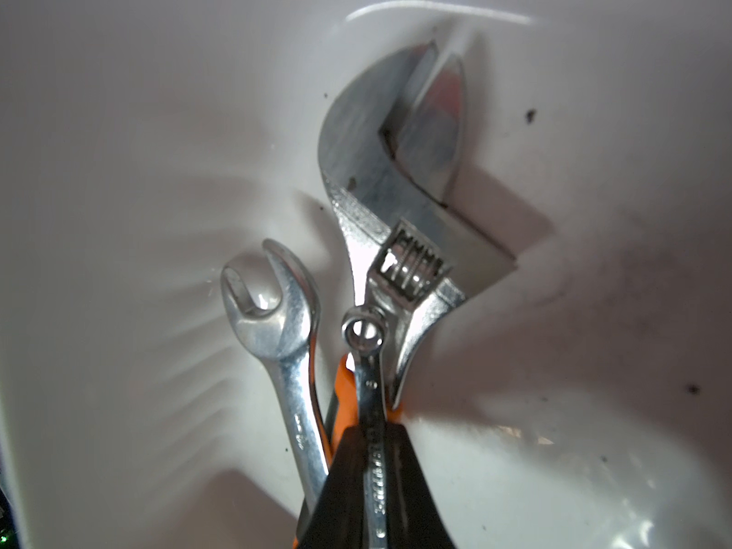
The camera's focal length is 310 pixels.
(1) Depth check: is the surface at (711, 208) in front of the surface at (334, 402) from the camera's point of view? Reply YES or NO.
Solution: YES
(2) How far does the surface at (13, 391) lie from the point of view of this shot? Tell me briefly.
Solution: Roughly 74 millimeters.
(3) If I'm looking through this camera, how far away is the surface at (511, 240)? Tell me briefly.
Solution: About 78 millimeters from the camera.
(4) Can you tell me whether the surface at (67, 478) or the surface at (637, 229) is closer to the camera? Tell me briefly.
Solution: Looks like the surface at (637, 229).
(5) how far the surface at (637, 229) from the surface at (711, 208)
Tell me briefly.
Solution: They're about 12 millimeters apart.
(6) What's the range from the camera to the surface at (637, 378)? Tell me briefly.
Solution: It's 75 millimeters away.
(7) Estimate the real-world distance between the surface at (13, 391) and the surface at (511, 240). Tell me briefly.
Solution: They're about 124 millimeters apart.
